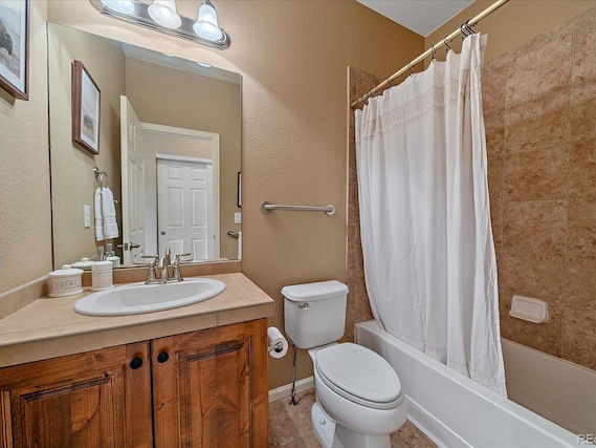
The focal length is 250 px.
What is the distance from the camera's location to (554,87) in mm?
1335

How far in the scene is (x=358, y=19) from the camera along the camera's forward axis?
178 centimetres

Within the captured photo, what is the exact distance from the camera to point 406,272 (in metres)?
1.46

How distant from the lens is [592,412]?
3.73 feet

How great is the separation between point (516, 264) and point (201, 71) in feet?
7.13

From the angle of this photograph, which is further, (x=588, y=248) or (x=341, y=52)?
(x=341, y=52)

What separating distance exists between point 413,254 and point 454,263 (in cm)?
28

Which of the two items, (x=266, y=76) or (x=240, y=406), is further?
(x=266, y=76)

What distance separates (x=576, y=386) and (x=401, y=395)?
3.26 feet

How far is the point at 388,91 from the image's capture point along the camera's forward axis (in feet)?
5.04

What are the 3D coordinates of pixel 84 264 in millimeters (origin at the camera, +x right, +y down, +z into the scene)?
(-946, 182, 1171)

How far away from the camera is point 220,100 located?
141 cm

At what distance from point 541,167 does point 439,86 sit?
80 centimetres

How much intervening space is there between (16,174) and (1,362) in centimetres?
62

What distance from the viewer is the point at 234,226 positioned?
1469mm

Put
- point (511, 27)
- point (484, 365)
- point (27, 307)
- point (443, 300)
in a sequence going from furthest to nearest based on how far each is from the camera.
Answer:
1. point (511, 27)
2. point (443, 300)
3. point (484, 365)
4. point (27, 307)

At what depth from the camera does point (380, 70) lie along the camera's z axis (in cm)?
188

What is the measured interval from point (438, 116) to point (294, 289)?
1218 millimetres

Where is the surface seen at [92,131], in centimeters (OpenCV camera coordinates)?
(-95, -43, 122)

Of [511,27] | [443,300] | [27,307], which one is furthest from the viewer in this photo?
[511,27]

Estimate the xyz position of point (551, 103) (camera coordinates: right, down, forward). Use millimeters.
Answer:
(1435, -680, 1346)

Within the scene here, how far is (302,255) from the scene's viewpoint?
1658mm

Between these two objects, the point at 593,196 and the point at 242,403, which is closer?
the point at 242,403
